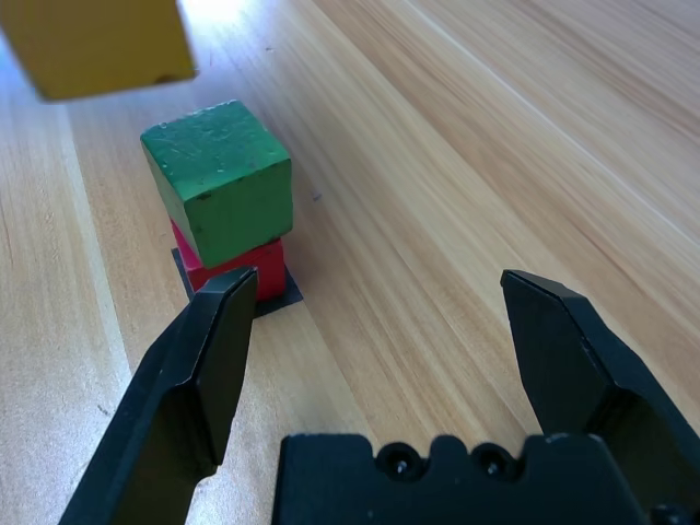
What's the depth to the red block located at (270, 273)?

Approximately 192 millimetres.

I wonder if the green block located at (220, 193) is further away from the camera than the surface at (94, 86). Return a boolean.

True

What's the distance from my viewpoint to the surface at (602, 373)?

Approximately 81 millimetres.

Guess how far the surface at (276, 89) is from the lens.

Approximately 309 millimetres.

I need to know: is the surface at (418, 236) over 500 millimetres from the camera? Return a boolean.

False

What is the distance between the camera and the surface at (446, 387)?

Approximately 188 millimetres.

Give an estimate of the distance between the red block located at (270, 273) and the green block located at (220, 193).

Approximately 58 millimetres.

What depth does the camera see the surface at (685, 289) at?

Approximately 231 millimetres.

